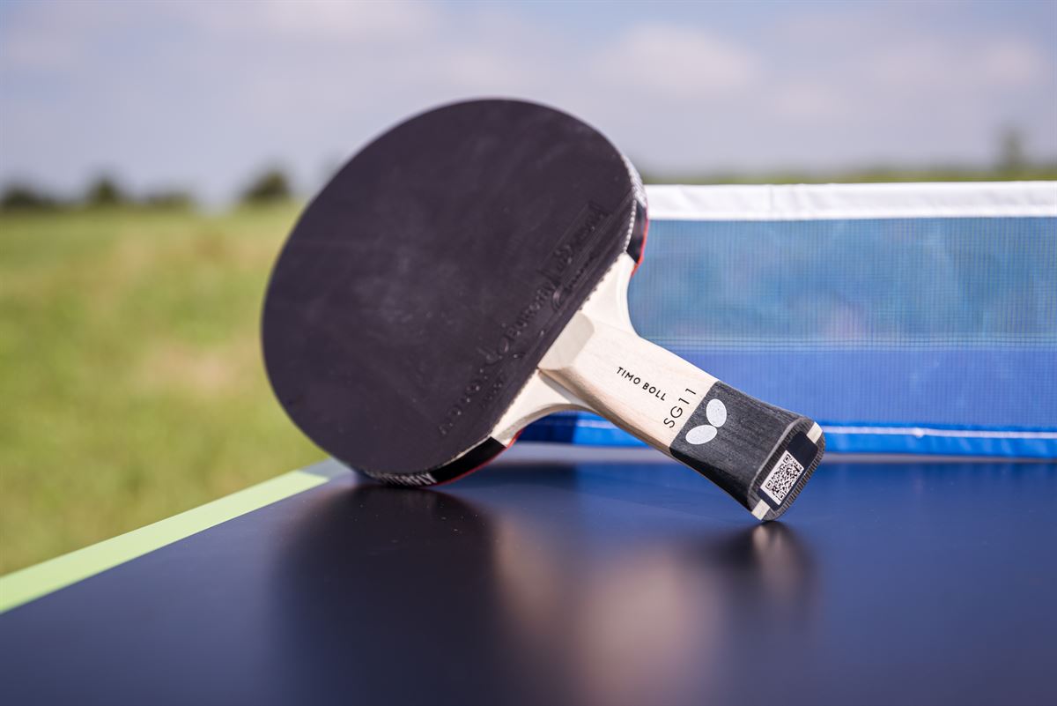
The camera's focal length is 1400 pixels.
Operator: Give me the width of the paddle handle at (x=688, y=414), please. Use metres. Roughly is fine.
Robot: Something like 0.03 m.
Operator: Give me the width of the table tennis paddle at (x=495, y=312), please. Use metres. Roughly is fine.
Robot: Something like 0.15 m.
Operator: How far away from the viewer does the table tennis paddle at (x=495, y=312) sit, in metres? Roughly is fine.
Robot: It's about 0.53 m away.
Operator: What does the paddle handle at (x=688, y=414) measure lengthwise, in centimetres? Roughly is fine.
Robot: About 10 cm.
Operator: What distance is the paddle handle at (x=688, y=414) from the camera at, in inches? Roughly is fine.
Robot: The depth is 19 in.
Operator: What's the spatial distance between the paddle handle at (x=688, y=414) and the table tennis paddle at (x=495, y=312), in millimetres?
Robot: Close to 90 mm.
